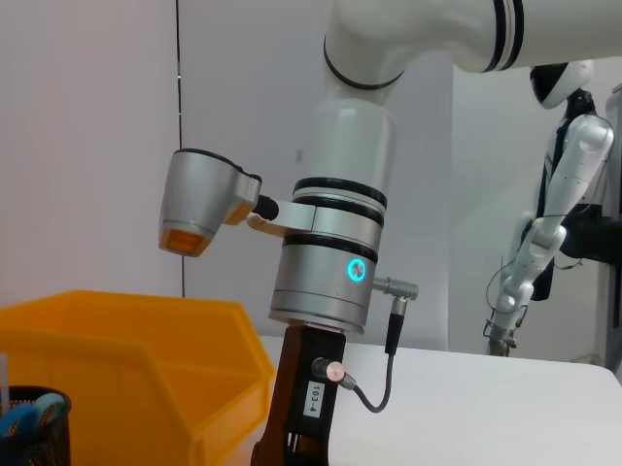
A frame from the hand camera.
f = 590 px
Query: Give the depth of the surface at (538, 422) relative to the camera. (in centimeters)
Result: Roughly 57.4 centimeters from the viewpoint.
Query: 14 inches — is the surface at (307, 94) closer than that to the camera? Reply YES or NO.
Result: NO
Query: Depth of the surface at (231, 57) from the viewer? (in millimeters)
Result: Close to 879 millimeters.
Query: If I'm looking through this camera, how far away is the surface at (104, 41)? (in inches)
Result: Its depth is about 28.5 inches.
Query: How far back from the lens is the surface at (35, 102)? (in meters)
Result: That's 0.616 meters.
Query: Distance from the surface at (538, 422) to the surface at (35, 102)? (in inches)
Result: It's about 23.4 inches.
